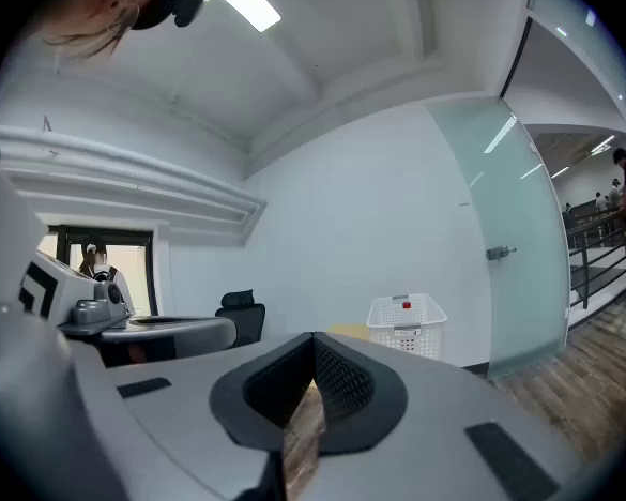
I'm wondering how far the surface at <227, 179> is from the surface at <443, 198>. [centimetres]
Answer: about 234.5 cm
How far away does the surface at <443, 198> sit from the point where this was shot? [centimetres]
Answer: about 103.1 cm
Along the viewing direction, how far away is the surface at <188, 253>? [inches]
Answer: about 53.7 in
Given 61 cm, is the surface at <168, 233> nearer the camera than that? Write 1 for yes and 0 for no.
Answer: 0
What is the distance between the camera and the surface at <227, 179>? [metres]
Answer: about 1.871 m
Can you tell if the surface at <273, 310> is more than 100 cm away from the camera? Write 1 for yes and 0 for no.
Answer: 1
